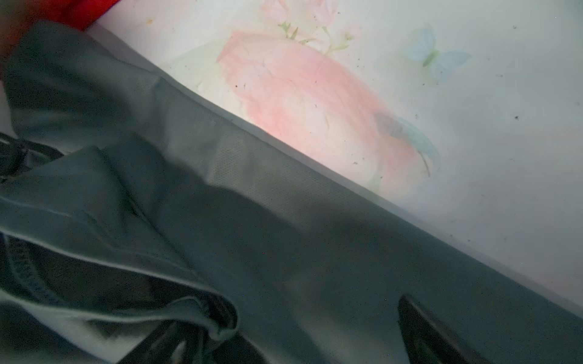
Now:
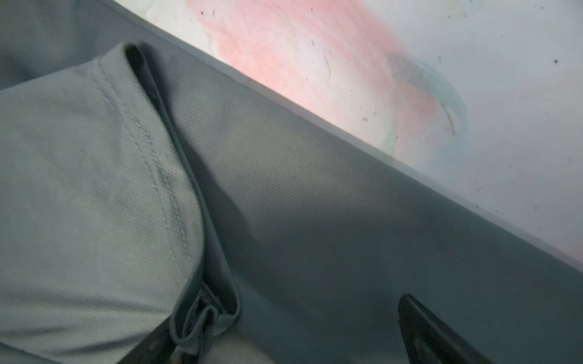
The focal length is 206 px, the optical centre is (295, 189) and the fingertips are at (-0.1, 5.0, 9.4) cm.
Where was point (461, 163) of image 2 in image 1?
[436, 199]
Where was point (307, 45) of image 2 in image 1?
[311, 107]
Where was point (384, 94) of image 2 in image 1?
[371, 143]
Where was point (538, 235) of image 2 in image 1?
[508, 264]
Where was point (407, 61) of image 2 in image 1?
[389, 119]
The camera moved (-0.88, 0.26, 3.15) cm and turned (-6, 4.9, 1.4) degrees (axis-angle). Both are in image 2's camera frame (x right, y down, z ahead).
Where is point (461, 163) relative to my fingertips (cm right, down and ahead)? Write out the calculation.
Same point in image 1: (436, 199)
Lens distortion: small
With the camera's turn undone = (436, 199) rotated by (6, -4.9, -1.4) degrees = (412, 174)
Parallax in x = 412 − 461 = -49 px
Pixels from centre = 412 − 295 = 117 px
Depth = (focal length × move right − pixels from centre × move ahead) / parallax = (206 × (-0.88) − 117 × 3.15) / (-49) = (-181.28 − 368.55) / (-49) = -549.83 / (-49) = 11.2 cm
Right of the camera = (x − centre x) × depth / focal length = (461 − 295) × 11.2 / 206 = 9.0 cm
Down from the camera = (y − centre y) × depth / focal length = (163 − 189) × 11.2 / 206 = -1.4 cm
Offset = (right, down, depth) − fingertips = (9.0, -1.4, 11.2) − (-0.1, 5.0, 9.4) = (9.1, -6.4, 1.8) cm
Between the fingers? no
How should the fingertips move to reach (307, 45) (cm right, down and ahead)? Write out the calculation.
Same point in image 1: (311, 107)
Lens distortion: small
With the camera's turn undone = (311, 107) rotated by (6, -4.9, -1.4) degrees = (291, 81)
Parallax in y = 81 − 45 = 36 px
Pixels from centre = 81 − 189 = -108 px
Depth = (focal length × move down − pixels from centre × move ahead) / parallax = (206 × 0.26 − (-108) × 3.15) / 36 = (53.56 − (-340.2)) / 36 = 393.76 / 36 = 10.9 cm
Right of the camera ≈ 0.6 cm
Down from the camera ≈ -7.2 cm
Offset = (right, down, depth) − fingertips = (0.6, -7.2, 10.9) − (-0.1, 5.0, 9.4) = (0.7, -12.2, 1.5) cm
Between the fingers? no
